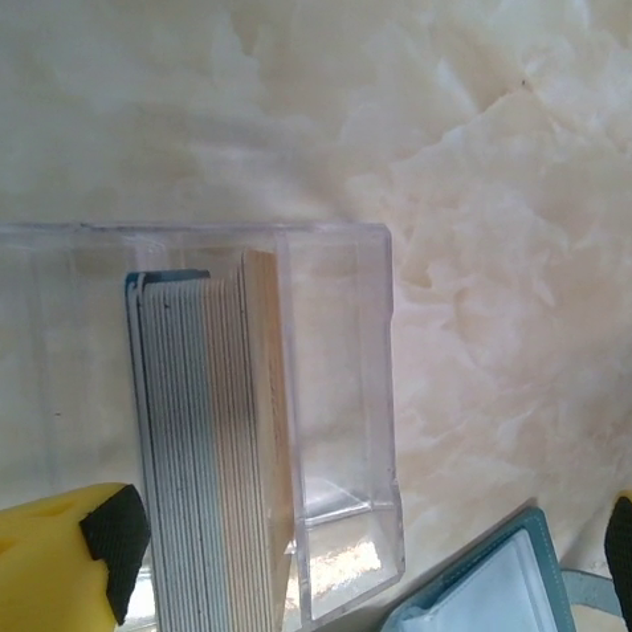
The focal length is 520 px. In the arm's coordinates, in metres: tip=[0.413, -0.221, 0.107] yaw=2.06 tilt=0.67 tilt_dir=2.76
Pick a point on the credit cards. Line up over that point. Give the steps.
Credit cards: at (207, 451)
Going straight down, the gripper lands at: (233, 416)
Offset right in the image ≈ -0.025 m
Offset up in the image ≈ 0.009 m, ignoring height (the point only appears below the landing spot because of the viewpoint)
Image right, in the arm's axes = (cos(yaw), sin(yaw)) = (cos(2.06), sin(2.06)) = (-0.470, 0.883)
Image up, in the arm's axes = (-sin(yaw), cos(yaw)) = (-0.883, -0.470)
Move = offset right · image right + offset up · image up = -0.025 · (-0.470, 0.883) + 0.009 · (-0.883, -0.470) = (0.004, -0.026) m
Target = tip + move = (0.413, -0.221) + (0.004, -0.026) = (0.417, -0.247) m
Distance to move = √(0.004² + (-0.026)²) = 0.026 m
Lined up to begin with (within 0.02 m)? 0.026 ≥ 0.02, so no
